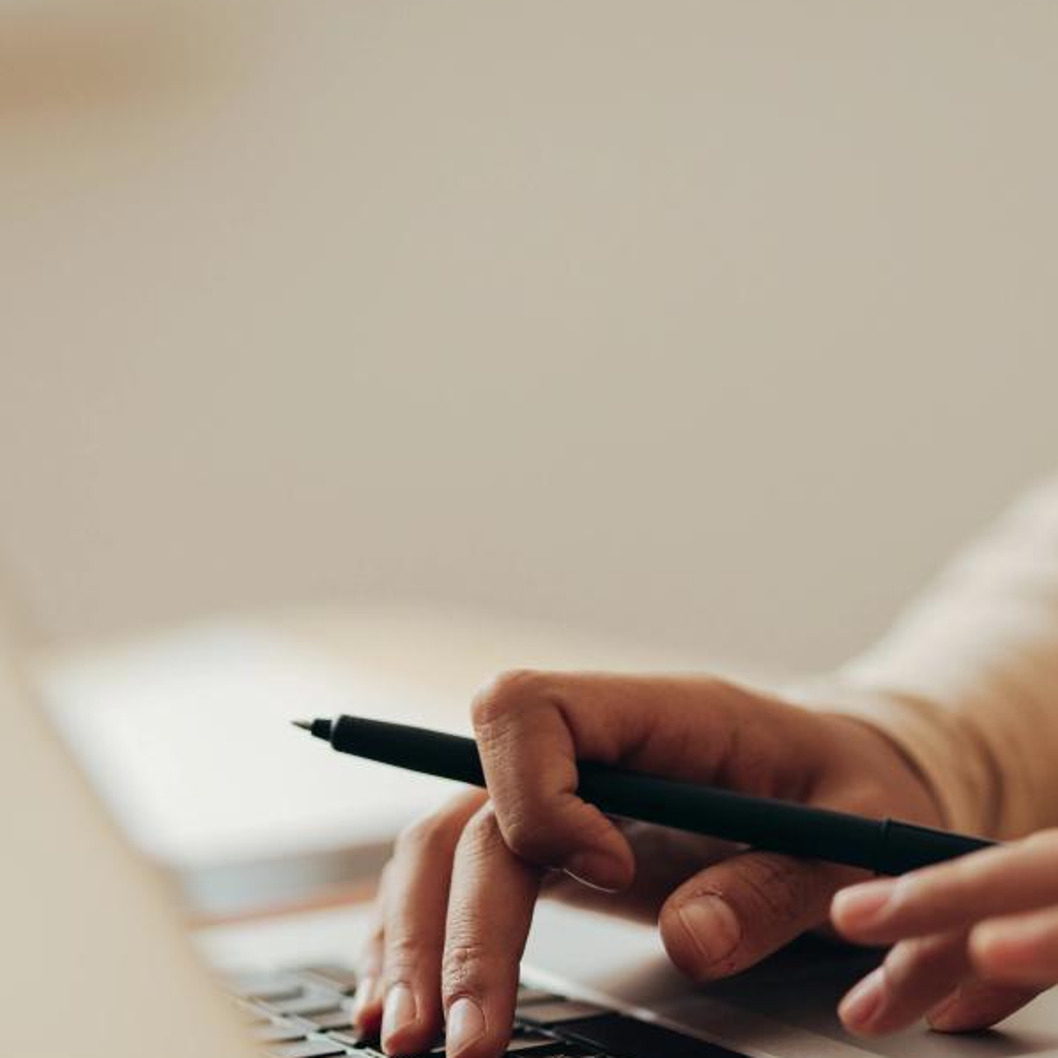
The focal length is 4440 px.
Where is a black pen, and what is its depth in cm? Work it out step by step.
Position in the image: (667, 802)
Endpoints: (296, 722), (977, 848)
Apparent size = √((977 − 296)² + (848 − 722)²) = 693 px
Actual size ≈ 15.1 cm
Depth = focal length × actual size / apparent size = 4440 × 15.1 / 693 = 96.7 cm
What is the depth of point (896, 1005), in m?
0.905
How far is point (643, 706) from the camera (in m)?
1.000
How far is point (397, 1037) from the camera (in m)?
0.925
